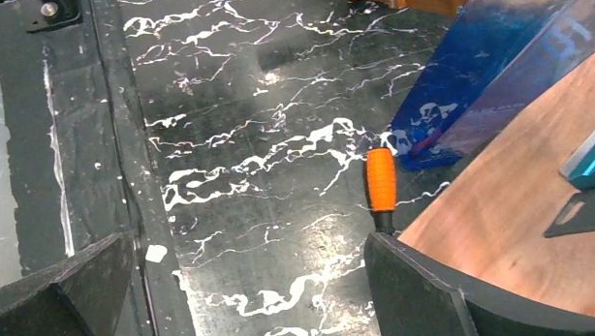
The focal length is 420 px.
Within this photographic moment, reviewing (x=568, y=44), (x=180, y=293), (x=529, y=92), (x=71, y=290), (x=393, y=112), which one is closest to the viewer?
(x=71, y=290)

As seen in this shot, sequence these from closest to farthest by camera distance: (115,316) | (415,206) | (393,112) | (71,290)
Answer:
(71,290)
(115,316)
(415,206)
(393,112)

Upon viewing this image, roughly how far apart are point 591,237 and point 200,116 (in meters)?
0.41

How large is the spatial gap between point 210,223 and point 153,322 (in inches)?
4.41

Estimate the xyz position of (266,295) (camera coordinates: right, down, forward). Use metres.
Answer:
(-0.031, 0.124, 0.402)

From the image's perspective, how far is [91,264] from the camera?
0.11 metres

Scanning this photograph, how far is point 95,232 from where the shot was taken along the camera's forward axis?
41.4cm

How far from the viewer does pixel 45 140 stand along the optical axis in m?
0.44

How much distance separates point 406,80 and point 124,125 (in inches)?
12.55

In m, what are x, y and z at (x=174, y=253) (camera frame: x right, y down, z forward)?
(-0.124, 0.086, 0.411)

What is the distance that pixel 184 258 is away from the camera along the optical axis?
409 millimetres

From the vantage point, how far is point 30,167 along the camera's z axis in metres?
0.43

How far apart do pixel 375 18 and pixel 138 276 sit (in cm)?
39.3

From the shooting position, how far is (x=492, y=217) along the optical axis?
427 mm

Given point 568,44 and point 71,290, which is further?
point 568,44

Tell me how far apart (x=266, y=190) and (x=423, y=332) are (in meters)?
0.34

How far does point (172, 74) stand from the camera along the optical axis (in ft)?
1.56

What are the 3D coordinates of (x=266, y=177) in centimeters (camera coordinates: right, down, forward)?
(-3.4, 1.0, 44.1)

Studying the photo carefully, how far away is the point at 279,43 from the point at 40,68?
28.3cm

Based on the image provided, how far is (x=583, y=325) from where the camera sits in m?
0.07

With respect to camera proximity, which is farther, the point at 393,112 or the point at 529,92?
the point at 393,112

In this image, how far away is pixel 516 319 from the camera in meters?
0.07

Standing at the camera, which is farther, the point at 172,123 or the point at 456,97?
the point at 172,123
